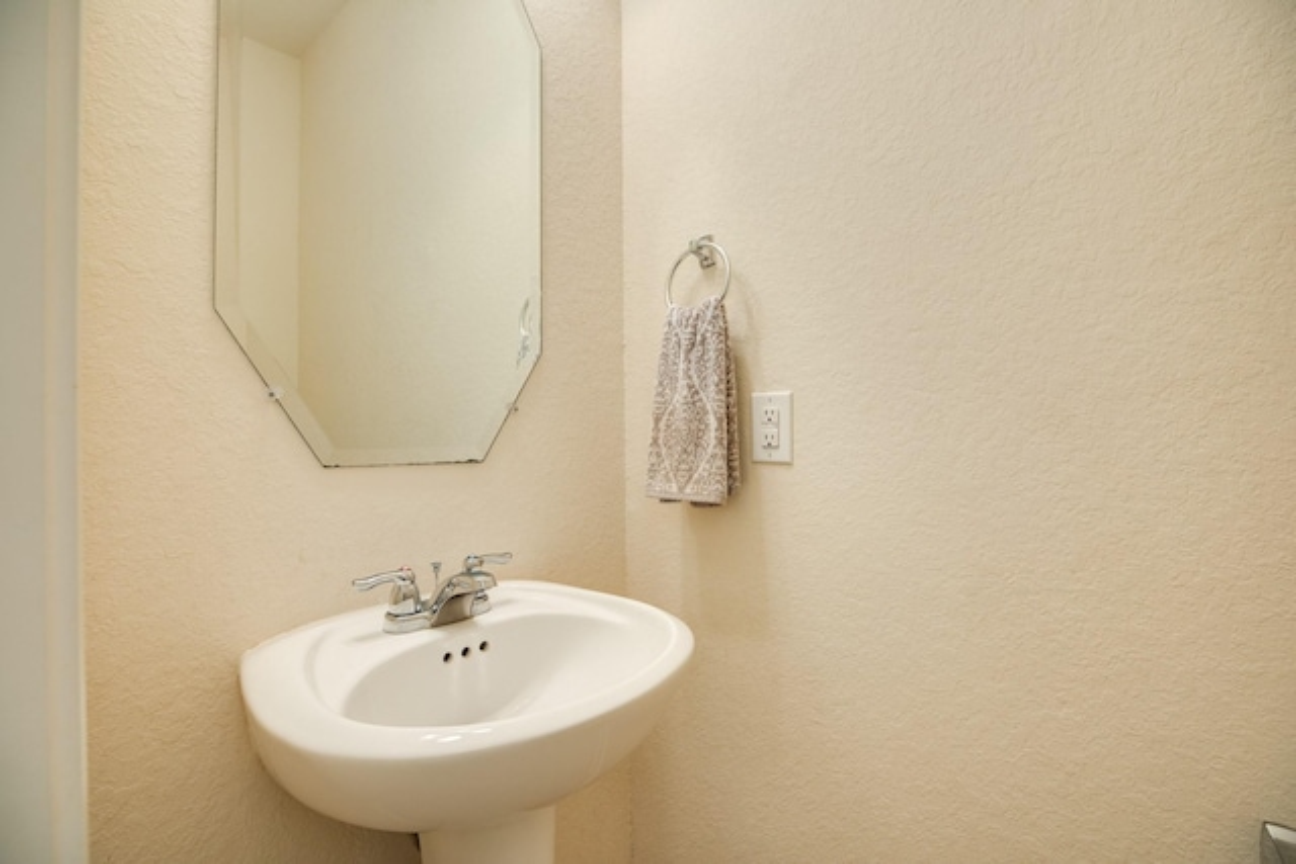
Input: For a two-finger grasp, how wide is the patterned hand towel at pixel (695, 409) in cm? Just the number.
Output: 14.8
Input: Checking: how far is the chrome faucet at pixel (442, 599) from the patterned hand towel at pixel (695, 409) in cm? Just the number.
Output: 51.9
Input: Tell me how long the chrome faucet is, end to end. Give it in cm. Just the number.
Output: 23.3
